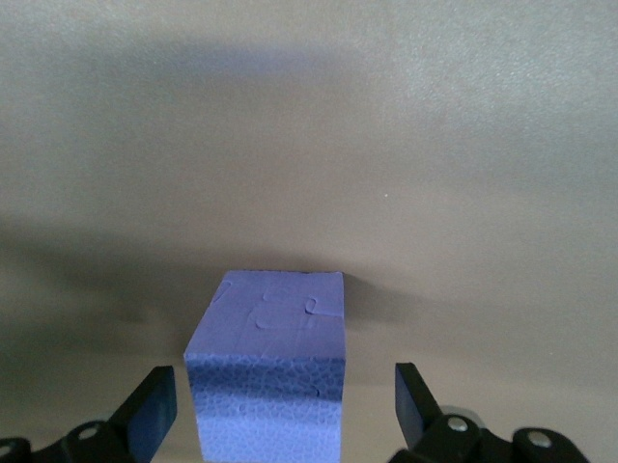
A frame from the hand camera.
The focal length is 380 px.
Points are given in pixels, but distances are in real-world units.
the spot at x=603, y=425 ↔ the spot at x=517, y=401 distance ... 5.6cm
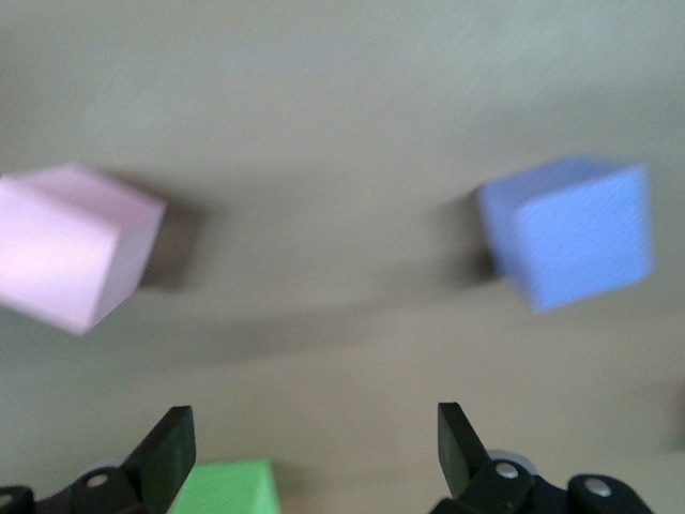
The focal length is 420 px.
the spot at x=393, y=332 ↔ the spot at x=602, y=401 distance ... 17.1cm
